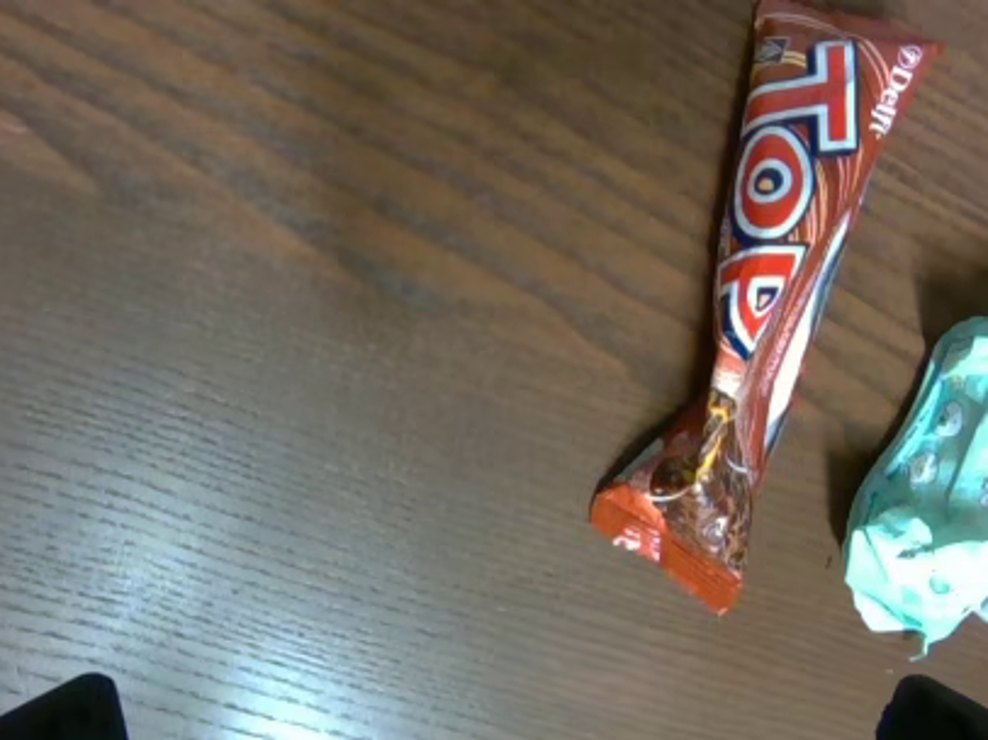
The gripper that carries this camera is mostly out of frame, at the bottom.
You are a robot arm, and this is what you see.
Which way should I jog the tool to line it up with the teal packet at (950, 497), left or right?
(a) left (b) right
b
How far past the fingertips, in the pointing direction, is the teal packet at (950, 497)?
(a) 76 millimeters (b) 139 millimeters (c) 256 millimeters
b
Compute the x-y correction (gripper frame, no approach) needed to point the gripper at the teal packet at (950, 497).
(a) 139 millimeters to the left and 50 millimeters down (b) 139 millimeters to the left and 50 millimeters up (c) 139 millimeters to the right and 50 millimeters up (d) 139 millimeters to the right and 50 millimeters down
d
